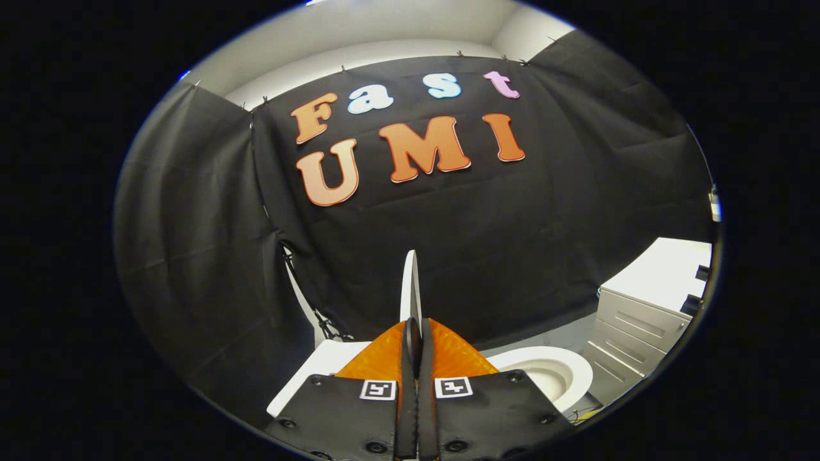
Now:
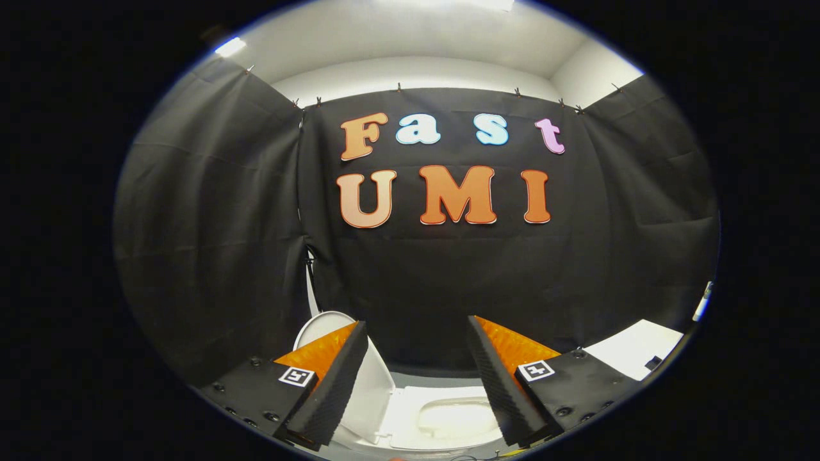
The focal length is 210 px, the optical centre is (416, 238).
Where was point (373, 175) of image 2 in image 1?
[332, 149]
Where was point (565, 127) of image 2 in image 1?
[514, 76]
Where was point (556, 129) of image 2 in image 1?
[505, 78]
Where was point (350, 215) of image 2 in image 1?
[317, 195]
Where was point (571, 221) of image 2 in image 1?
[546, 156]
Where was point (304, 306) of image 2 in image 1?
[295, 307]
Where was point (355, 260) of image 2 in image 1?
[335, 242]
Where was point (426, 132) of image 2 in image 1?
[378, 99]
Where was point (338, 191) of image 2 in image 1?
[300, 174]
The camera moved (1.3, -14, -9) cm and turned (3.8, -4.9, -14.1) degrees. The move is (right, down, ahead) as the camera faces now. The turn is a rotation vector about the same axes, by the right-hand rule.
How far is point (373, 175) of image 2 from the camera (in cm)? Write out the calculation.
In image 1: (332, 149)
Lens distortion: too large to triangulate
Estimated depth ~ 104.1 cm
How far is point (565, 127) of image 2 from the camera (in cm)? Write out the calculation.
In image 1: (514, 76)
Lens distortion: too large to triangulate
Estimated depth ~ 90.4 cm
